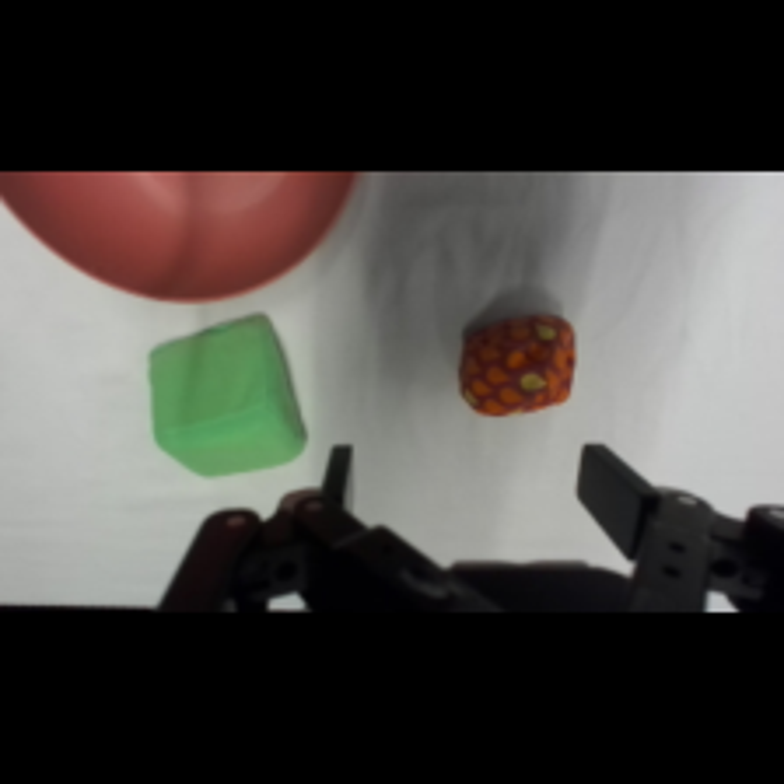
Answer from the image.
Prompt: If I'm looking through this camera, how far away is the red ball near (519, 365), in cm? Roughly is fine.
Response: Approximately 23 cm

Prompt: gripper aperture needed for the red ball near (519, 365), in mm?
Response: Approximately 63 mm

